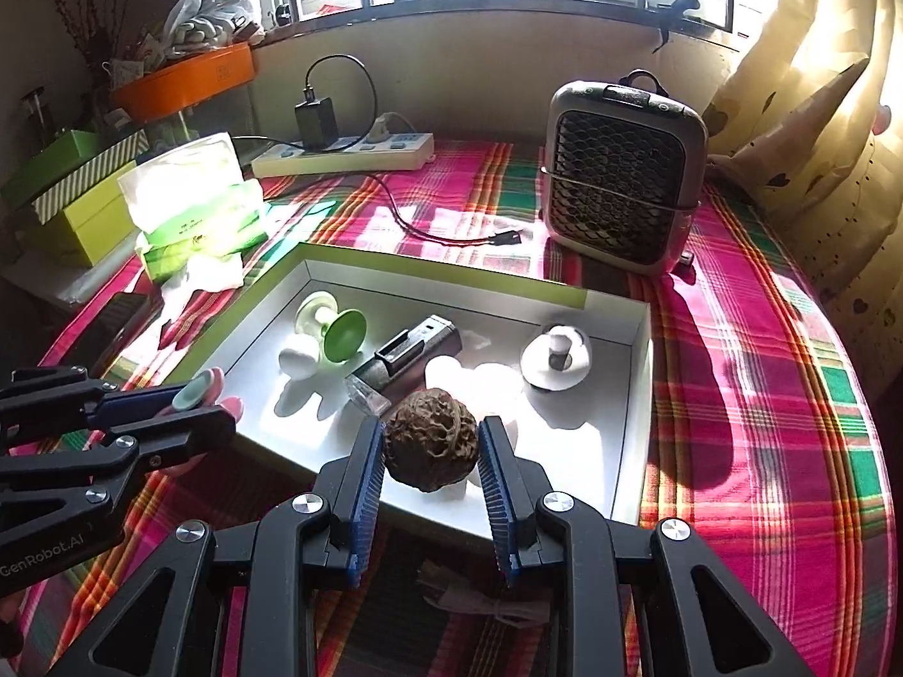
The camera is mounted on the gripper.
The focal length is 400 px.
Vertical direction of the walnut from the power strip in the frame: down
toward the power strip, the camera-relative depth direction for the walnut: farther
